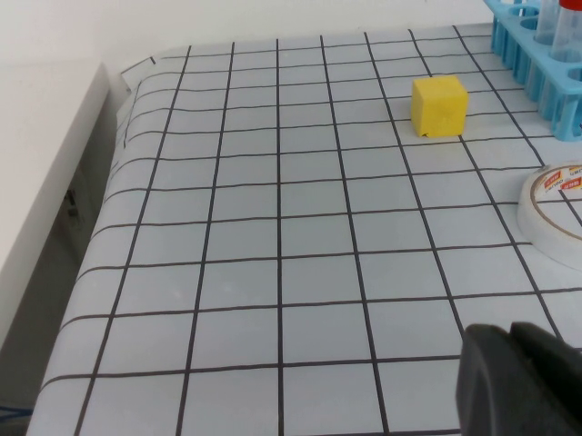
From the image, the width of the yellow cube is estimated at 44 mm.
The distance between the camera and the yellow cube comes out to 447 mm.
